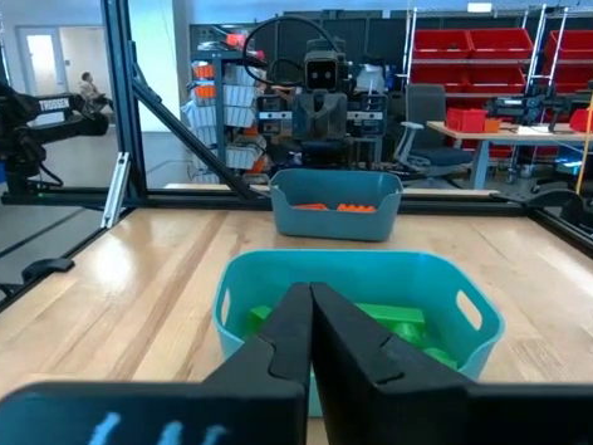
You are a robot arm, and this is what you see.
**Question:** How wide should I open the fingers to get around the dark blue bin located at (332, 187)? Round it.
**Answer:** 18 centimetres.

